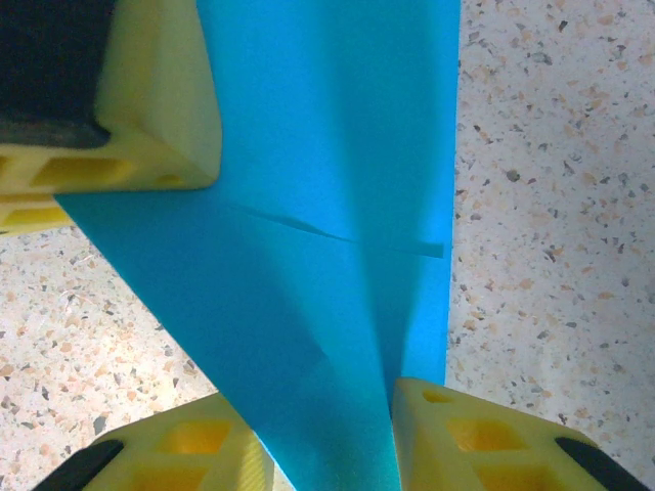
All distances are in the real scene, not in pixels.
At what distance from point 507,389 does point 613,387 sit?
0.028 m

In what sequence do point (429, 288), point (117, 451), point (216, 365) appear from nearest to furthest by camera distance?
point (117, 451) < point (216, 365) < point (429, 288)

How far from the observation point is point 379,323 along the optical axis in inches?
3.89

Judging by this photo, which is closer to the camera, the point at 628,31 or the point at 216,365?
the point at 216,365

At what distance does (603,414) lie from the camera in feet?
0.346

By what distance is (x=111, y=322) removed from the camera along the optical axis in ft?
0.382

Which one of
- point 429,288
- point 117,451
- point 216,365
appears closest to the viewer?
point 117,451

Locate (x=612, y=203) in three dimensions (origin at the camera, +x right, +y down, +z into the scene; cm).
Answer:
(7.9, -1.3, 11.1)

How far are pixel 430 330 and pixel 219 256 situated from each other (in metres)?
0.057

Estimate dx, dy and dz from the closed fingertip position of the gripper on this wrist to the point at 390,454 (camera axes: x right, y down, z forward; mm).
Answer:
(14, 16, 5)

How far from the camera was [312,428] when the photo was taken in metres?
0.092

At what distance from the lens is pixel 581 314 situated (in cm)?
10.8

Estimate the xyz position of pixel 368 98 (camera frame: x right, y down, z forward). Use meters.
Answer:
(0.011, -0.040, 0.106)

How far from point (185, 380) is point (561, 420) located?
4.07 inches

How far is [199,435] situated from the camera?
0.240 ft

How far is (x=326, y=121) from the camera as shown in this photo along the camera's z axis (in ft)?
0.340

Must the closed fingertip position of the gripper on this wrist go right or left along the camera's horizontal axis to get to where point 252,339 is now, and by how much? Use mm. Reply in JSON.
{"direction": "left", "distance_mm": 18}

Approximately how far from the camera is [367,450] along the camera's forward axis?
97mm

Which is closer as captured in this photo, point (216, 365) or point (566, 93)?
point (216, 365)

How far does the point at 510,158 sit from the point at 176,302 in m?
0.097

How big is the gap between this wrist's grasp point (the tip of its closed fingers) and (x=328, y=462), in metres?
0.016

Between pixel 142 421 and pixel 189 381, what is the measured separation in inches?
1.69

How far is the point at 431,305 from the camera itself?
106 millimetres

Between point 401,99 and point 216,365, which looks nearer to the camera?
point 216,365

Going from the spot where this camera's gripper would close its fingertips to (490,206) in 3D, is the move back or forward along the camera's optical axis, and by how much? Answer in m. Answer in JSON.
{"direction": "forward", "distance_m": 0.020}

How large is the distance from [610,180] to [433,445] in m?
0.095

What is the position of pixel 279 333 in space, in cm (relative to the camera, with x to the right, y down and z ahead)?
(-1.1, 1.9, 9.0)
